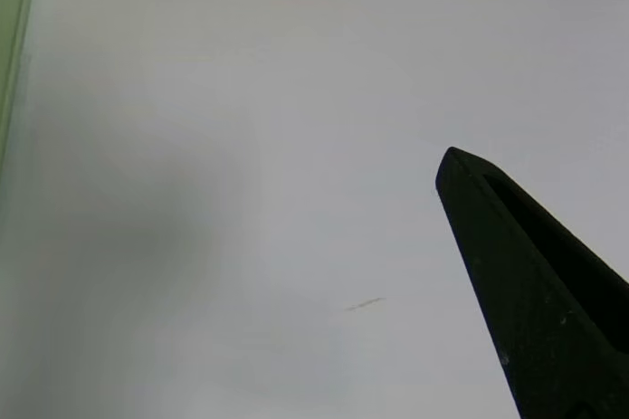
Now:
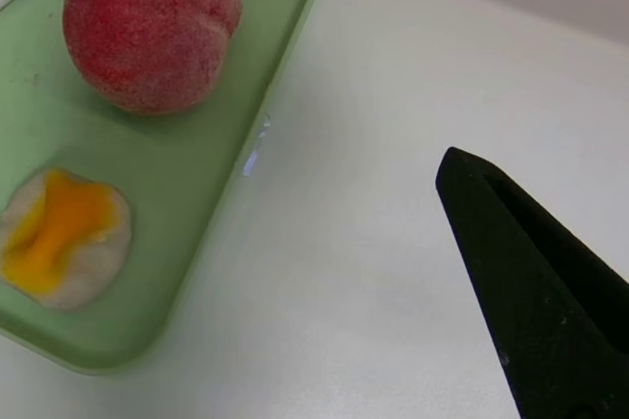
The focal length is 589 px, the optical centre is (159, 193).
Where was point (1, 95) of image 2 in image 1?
out of view
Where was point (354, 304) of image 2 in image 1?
[130, 173]
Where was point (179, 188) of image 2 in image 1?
out of view
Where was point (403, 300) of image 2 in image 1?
[166, 158]
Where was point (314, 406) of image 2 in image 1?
[123, 260]
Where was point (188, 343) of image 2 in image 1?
[10, 245]
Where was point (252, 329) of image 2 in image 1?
[58, 217]
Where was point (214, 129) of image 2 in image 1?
out of view
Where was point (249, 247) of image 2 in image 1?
[38, 156]
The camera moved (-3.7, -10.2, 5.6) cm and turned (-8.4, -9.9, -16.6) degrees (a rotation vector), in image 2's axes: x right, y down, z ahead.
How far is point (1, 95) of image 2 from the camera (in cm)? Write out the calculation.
Match in image 1: out of view, so can't triangulate
Depth by eye: about 28.9 cm
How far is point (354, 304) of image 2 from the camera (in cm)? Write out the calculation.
Match in image 1: (130, 173)
Lens distortion: small
Without the rotation = (130, 173) rotated by (8.4, 9.9, 16.6) degrees = (251, 93)
Disparity in y = 93 - 304 = -211 px
Pixels from centre = 93 - 193 = -100 px
Depth = (focal length * move down - pixels from centre * move ahead) / disparity = (589 * (-10.2) - (-100) * 5.6) / (-211) = (-6007.8 - (-560)) / (-211) = -5447.8 / (-211) = 25.8 cm
